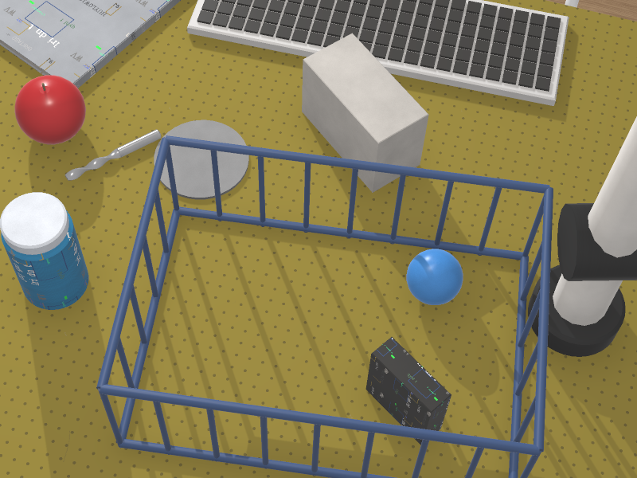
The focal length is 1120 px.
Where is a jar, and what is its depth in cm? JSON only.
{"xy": [44, 250], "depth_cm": 103.6}
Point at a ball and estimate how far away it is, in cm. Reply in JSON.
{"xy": [435, 276], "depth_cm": 110.3}
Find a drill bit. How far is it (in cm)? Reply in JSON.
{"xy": [115, 154], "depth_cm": 122.4}
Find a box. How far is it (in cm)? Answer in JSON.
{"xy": [362, 109], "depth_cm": 115.8}
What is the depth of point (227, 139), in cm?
124.2
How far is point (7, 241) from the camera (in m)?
1.03
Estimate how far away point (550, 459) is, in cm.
106.5
